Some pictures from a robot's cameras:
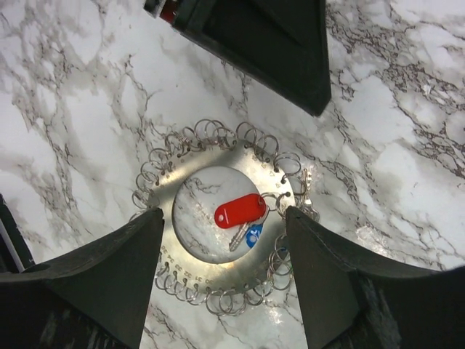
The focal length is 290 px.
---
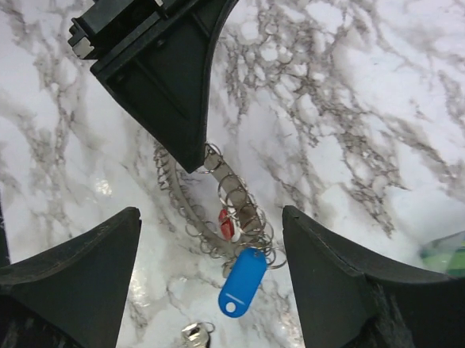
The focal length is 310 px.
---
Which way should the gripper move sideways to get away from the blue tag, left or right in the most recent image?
left
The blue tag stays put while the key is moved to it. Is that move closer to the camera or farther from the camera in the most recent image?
closer
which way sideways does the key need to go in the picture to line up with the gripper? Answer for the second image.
right
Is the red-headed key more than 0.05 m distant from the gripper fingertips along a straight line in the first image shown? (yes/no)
yes
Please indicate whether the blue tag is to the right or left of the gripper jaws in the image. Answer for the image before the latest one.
right
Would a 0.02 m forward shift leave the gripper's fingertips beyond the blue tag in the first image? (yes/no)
no
